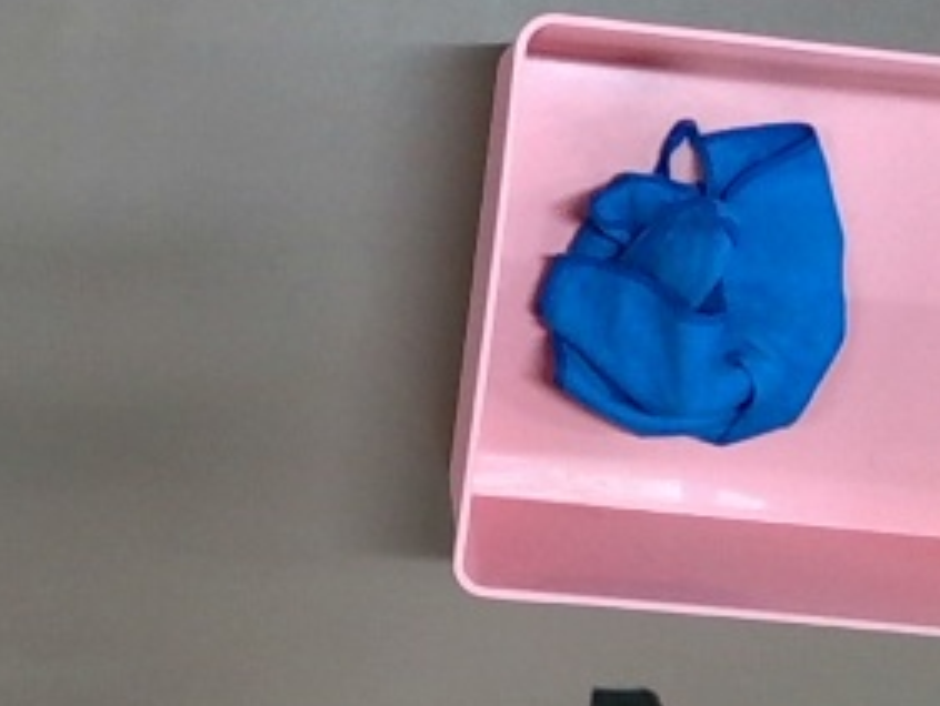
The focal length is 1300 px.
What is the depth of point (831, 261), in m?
0.61
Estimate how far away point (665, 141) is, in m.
0.61
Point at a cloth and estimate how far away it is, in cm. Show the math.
Location: (691, 308)
Edge pixels: (691, 121), (691, 434)
Apparent size = 434 − 121 = 313 px
Real size ≈ 14.8 cm
Depth = focal length × real size ÷ apparent size = 1300 × 14.8 ÷ 313 = 61.5 cm
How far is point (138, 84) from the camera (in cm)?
61.3
